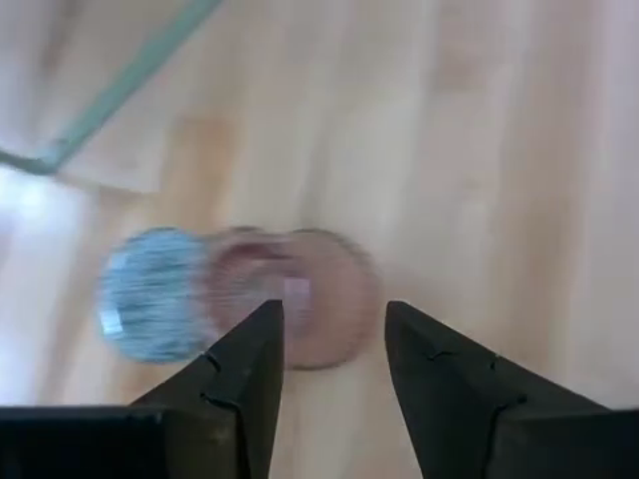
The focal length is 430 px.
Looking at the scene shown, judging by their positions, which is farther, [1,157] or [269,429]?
[1,157]

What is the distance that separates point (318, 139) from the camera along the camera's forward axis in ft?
0.808

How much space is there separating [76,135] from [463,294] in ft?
0.833

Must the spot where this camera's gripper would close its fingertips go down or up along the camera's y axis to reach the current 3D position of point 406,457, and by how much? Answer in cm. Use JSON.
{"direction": "down", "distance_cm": 8.9}

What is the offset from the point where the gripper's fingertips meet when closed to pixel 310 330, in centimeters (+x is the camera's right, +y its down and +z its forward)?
(-0.9, 2.8, 11.9)

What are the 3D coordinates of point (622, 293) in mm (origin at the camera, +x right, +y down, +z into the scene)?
(145, 26, 212)

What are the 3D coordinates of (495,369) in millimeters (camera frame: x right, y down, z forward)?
(29, 21, 71)

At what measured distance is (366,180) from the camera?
23.9cm

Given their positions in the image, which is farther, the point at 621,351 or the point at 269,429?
the point at 621,351

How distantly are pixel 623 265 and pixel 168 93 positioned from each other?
0.876 feet

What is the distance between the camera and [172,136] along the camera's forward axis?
260mm

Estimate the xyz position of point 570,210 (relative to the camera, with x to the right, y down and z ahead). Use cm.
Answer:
(12.5, -1.4, 22.1)

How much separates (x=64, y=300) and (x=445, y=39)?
272 mm

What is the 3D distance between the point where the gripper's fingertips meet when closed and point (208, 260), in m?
0.118

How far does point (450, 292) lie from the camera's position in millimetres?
224

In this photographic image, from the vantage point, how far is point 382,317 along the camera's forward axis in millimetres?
227

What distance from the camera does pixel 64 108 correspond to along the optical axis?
274 mm

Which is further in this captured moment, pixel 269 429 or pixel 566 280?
pixel 566 280

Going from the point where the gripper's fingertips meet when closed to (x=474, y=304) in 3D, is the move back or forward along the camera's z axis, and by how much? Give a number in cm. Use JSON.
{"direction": "forward", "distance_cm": 11.2}

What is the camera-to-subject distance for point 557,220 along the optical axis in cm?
22.1

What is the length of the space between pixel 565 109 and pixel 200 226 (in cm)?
20.6

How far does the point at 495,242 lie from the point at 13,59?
334 mm

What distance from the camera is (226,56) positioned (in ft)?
0.862

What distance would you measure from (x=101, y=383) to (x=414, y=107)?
239 millimetres

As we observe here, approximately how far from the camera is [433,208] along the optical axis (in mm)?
231
